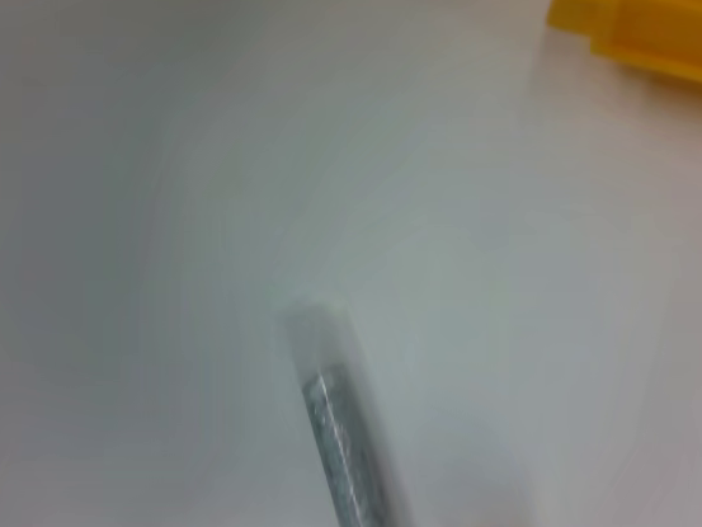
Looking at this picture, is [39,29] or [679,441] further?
[39,29]

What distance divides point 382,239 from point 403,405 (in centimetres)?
5.2

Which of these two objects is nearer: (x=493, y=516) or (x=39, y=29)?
(x=493, y=516)

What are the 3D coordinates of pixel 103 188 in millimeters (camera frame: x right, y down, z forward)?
(-81, -25, 254)

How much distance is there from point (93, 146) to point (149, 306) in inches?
2.26

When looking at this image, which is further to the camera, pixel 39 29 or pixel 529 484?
pixel 39 29

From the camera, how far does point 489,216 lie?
0.241 meters

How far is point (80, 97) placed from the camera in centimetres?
26.0

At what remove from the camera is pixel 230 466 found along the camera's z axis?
0.236 metres

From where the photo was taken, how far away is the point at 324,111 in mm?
252

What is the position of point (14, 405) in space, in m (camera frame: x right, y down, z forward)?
(-0.106, 0.045, 0.245)

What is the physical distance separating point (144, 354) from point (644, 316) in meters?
0.155

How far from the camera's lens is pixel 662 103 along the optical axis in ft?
0.795

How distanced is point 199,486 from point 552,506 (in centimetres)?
10.5

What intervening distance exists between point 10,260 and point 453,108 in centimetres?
15.2

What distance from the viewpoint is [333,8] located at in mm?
257

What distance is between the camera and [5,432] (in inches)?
9.59

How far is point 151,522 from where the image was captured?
0.772 feet

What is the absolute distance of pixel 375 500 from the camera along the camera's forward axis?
223 mm

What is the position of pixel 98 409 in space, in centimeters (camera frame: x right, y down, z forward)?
(-7.9, 4.6, 24.2)
